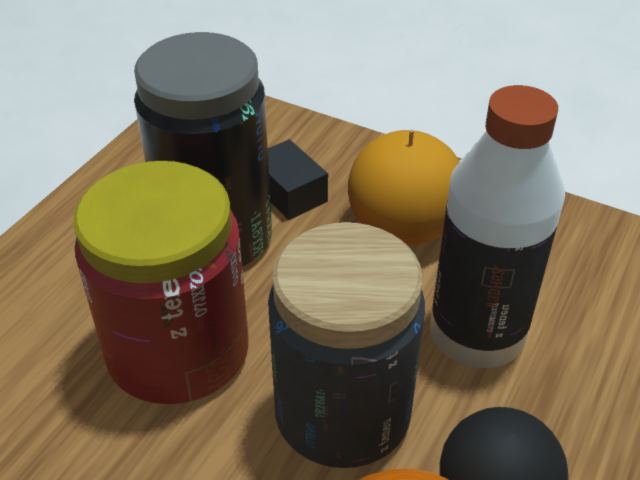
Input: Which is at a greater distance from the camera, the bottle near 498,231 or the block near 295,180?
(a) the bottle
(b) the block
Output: b
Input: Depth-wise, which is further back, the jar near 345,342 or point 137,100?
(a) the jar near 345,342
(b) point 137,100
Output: b
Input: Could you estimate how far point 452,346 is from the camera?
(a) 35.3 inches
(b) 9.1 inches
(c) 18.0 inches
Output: c
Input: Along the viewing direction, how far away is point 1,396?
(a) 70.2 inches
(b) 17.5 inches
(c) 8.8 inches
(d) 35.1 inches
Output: b
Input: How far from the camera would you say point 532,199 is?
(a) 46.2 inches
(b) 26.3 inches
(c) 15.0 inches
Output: c
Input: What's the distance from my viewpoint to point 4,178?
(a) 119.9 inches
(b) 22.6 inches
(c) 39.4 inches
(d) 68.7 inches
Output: b
